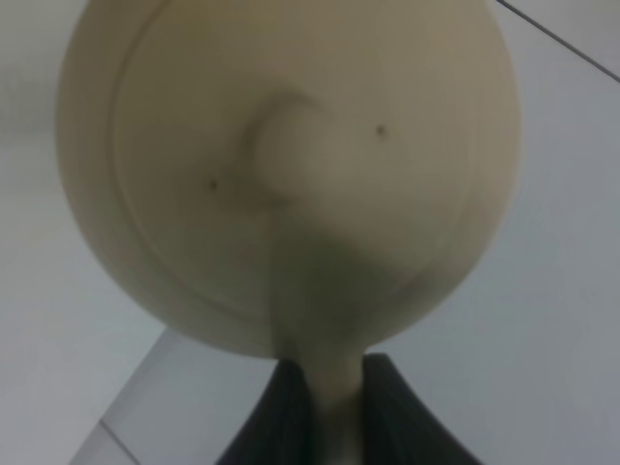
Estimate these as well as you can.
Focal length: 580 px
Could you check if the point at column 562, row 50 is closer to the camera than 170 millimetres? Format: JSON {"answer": false}
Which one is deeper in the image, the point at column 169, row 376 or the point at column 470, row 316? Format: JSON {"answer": "point at column 169, row 376"}
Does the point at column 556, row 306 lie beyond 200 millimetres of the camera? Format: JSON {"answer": true}
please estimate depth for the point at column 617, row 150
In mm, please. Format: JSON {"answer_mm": 326}
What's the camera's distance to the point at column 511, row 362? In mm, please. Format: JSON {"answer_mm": 369}
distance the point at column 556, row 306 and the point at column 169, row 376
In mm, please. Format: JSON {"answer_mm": 291}
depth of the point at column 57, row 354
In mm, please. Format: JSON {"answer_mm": 336}
